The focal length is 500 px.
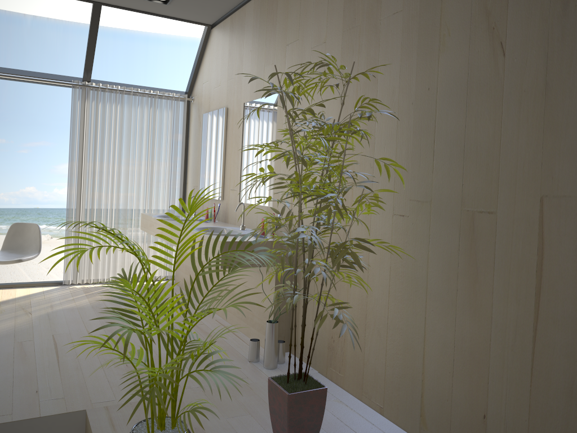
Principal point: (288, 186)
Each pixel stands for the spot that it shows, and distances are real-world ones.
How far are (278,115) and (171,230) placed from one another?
1384 mm

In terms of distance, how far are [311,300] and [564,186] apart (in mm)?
1836

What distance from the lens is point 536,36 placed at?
188cm

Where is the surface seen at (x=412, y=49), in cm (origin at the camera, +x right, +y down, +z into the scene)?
(62, -68, 248)

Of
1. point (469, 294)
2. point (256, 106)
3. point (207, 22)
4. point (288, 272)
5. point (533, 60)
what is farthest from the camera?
point (207, 22)

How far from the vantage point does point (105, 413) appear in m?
2.44

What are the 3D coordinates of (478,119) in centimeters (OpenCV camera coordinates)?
(80, -28, 210)

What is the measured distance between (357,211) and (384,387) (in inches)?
40.5

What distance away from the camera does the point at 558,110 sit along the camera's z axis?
1792 millimetres

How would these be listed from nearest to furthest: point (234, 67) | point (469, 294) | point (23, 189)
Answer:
point (469, 294) < point (234, 67) < point (23, 189)

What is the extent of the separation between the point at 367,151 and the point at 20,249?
360 centimetres

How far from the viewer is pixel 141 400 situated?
1631 mm

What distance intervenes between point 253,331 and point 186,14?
3064mm

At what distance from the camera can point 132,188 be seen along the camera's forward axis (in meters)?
5.33

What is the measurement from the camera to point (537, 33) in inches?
73.9

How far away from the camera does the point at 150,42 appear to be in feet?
49.6

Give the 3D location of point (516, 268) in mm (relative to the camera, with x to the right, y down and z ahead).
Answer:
(876, 312, 1913)

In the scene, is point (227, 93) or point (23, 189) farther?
point (23, 189)

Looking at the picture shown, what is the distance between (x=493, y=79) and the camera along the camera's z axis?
6.70 feet

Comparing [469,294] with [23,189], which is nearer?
[469,294]

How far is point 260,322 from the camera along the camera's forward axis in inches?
140

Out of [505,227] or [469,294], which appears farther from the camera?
[469,294]

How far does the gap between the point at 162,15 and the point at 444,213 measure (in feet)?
12.3
